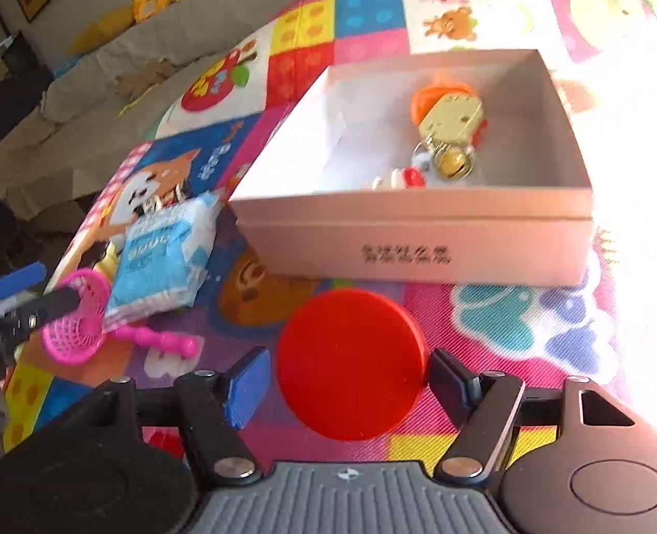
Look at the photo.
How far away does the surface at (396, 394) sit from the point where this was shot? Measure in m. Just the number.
0.120

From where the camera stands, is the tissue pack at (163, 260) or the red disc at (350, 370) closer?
red disc

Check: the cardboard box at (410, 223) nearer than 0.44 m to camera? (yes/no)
yes

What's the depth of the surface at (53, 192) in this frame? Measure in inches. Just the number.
52.0

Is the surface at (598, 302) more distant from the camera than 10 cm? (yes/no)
yes

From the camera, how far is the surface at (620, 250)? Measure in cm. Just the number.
18.7

